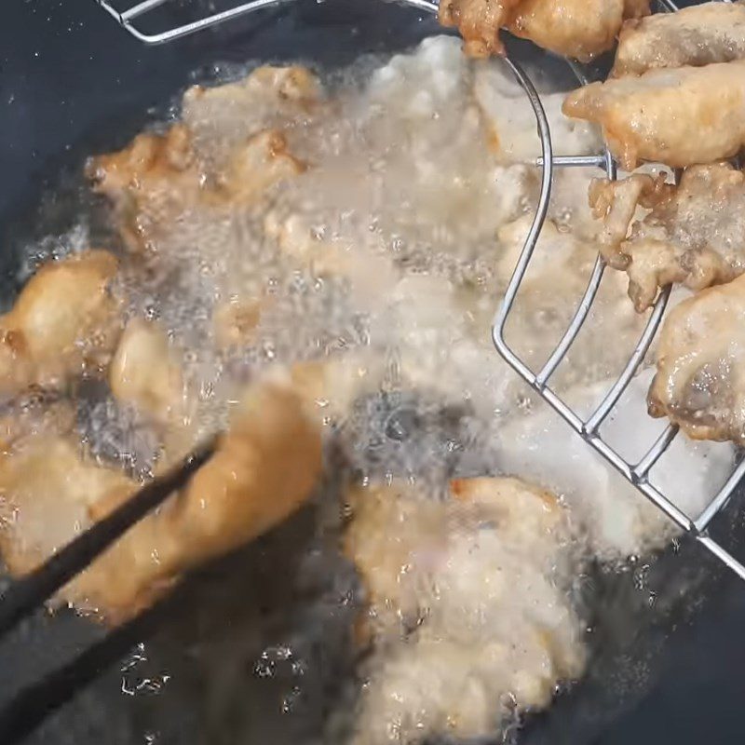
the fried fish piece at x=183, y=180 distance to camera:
391 millimeters
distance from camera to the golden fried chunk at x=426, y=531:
366 millimeters
